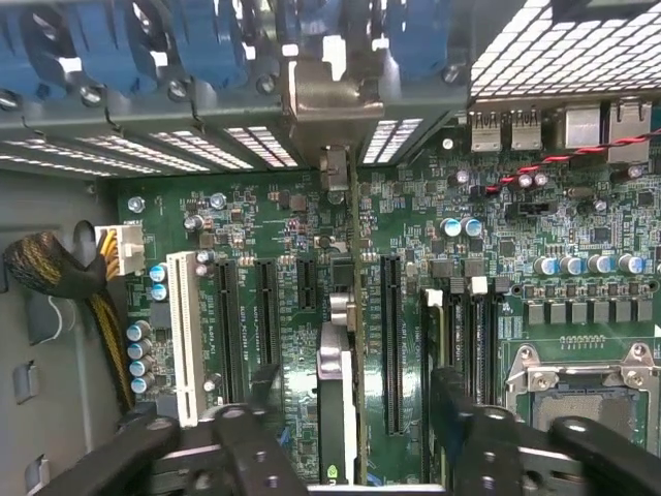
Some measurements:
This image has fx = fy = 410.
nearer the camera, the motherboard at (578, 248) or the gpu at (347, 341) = the gpu
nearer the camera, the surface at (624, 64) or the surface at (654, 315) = the surface at (624, 64)
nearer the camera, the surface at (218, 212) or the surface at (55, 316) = the surface at (55, 316)
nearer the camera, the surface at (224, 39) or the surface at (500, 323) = the surface at (224, 39)
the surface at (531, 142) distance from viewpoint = 7.0 inches
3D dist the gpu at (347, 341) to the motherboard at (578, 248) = 5.1 inches
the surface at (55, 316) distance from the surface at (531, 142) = 8.4 inches
